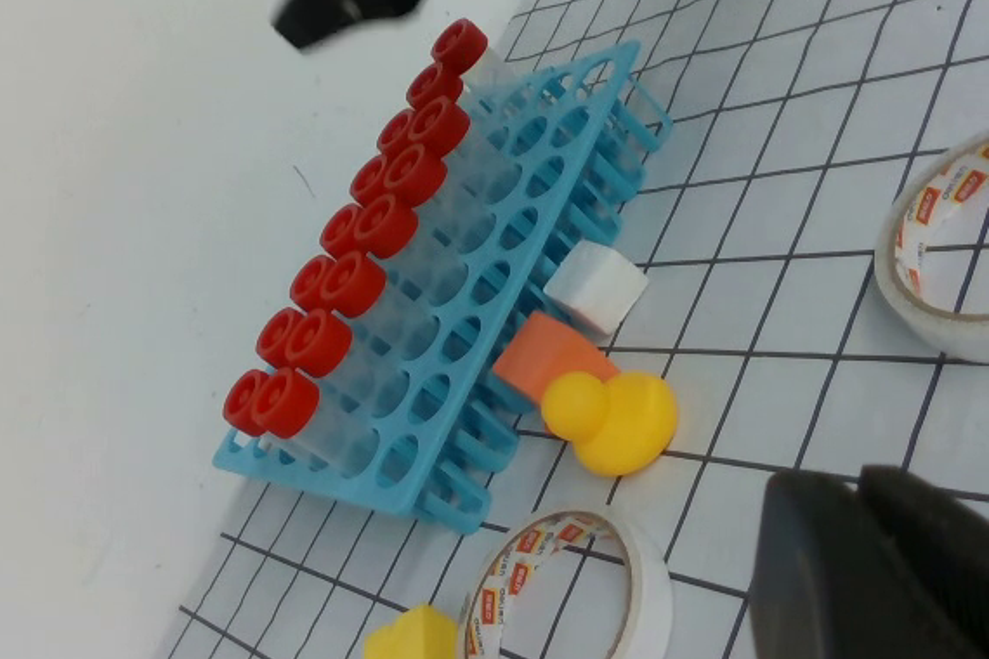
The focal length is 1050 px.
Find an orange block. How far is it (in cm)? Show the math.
Pixel: (547, 351)
Edge pixels: (532, 400), (581, 335)
Size in the image = √((581 - 532)² + (400 - 335)²) = 81 px
True size ≈ 3.5 cm
Depth = focal length · true size / size in the image = 1050 · 3.5 / 81 = 45.4 cm
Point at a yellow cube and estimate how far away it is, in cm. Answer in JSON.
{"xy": [408, 651], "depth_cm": 41.0}
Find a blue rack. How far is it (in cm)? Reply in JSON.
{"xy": [563, 122], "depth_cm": 54.6}
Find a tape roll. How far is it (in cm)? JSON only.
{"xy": [635, 654], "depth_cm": 36.0}
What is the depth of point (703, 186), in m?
0.512
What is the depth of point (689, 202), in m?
0.512
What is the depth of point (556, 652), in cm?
40.1
